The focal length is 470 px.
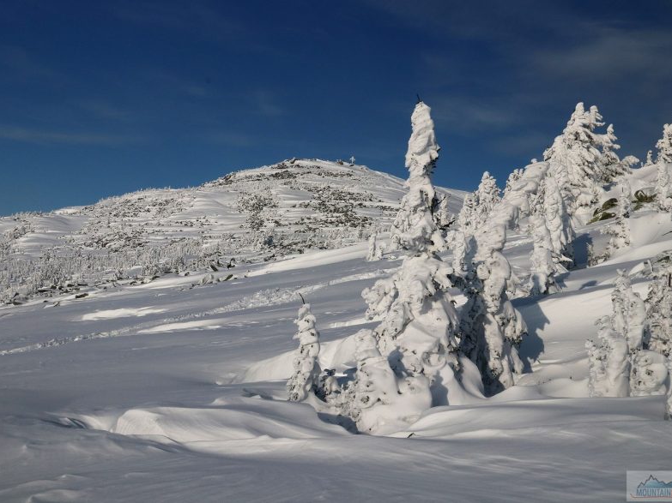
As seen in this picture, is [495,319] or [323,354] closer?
[495,319]

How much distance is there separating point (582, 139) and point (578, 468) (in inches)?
1647

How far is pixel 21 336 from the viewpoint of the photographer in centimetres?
2611

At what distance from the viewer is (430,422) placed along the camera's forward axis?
8.46 metres

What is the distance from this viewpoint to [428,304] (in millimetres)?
11603

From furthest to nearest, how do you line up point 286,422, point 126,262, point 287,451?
point 126,262
point 286,422
point 287,451

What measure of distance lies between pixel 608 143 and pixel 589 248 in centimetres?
1780

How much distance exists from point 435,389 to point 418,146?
578cm

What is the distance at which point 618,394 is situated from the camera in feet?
33.3

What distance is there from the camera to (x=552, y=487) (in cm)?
438

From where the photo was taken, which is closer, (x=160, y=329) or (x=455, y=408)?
(x=455, y=408)

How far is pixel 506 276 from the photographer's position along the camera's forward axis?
13.4 metres

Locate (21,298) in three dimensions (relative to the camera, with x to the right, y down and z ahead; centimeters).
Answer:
(-3401, 511, 4973)

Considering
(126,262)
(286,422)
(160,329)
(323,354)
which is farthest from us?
(126,262)

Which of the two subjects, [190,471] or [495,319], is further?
[495,319]

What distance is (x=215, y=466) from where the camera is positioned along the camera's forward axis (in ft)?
18.9

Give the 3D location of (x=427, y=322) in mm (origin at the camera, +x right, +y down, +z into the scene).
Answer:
(2194, 1710, 11358)

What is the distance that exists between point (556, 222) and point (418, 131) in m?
18.6

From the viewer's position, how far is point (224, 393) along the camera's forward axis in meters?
11.8

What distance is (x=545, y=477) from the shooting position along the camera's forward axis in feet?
15.2

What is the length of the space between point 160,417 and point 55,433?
1593mm

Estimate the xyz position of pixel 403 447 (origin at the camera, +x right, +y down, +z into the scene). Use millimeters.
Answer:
(882, 2569, 6180)

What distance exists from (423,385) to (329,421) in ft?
7.39
